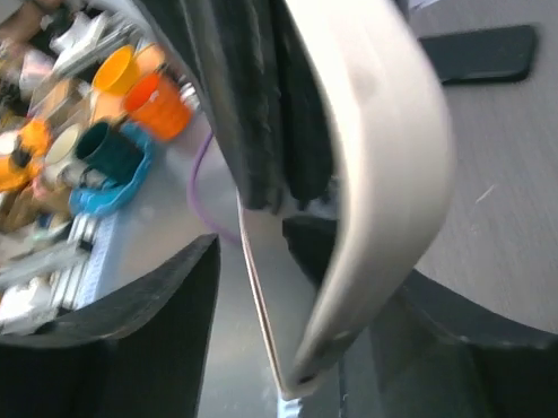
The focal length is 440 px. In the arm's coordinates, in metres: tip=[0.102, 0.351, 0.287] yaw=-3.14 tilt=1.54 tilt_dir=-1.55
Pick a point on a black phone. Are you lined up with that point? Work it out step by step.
Black phone: pixel (491, 54)
Going straight down, the gripper lands at: (471, 407)
Gap right in the picture ≈ 0.108 m
Gap up in the picture ≈ 0.339 m
Picture right, in the arm's axes = (cos(yaw), sin(yaw)) = (cos(-3.14), sin(-3.14)) = (-1.000, -0.002)
Picture up, in the arm's axes = (-sin(yaw), cos(yaw)) = (0.002, -1.000)
Move = gap right · picture right + gap up · picture up = 0.108 · (-1.000, -0.002) + 0.339 · (0.002, -1.000) = (-0.107, -0.339) m
New position = tip + move = (0.102, 0.351) + (-0.107, -0.339) = (-0.005, 0.012) m
Distance to move = √((-0.107)² + (-0.339)²) = 0.355 m
Lined up (within 0.02 m)? 0.355 ≥ 0.02, so no
